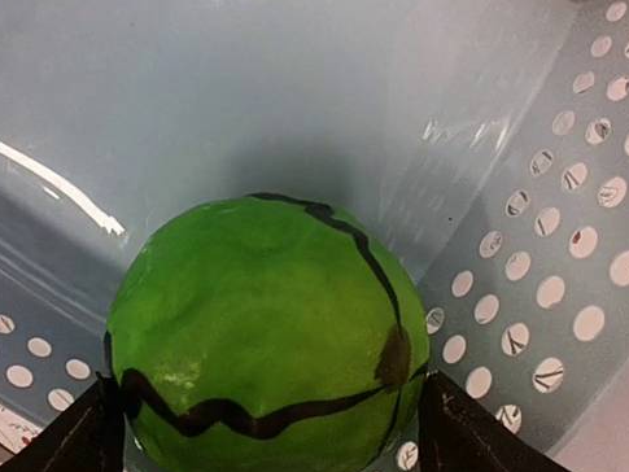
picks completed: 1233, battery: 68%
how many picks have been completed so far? 1233 picks have been completed.
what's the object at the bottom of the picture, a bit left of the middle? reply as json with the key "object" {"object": "round green ball-like thing with dark wavy lines"}
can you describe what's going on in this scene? a round green object with dark, wavy lines on it sits between what look like dark gripper fingers at the bottom of the view. behind it is a glossy grey-blue plastic surface, like the inside of a basket or bin, with rows of oval holes on its sides. something pale with dark marks shows through some of the holes.
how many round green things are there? there's just one.
The gripper tips — how far from the striped green ball seen at (262, 332)? Answer in mm. ~33 millimeters
